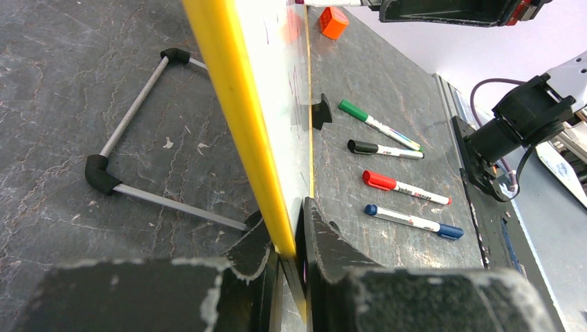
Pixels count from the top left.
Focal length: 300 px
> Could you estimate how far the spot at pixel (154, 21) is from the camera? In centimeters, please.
28.5 centimeters.
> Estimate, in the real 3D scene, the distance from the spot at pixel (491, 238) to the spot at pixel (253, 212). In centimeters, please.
34.5 centimeters.
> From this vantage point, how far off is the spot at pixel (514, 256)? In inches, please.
15.5 inches.
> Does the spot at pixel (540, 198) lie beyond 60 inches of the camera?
No.
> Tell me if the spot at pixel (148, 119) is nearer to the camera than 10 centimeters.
No.
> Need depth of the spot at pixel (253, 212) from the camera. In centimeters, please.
21.8 centimeters.
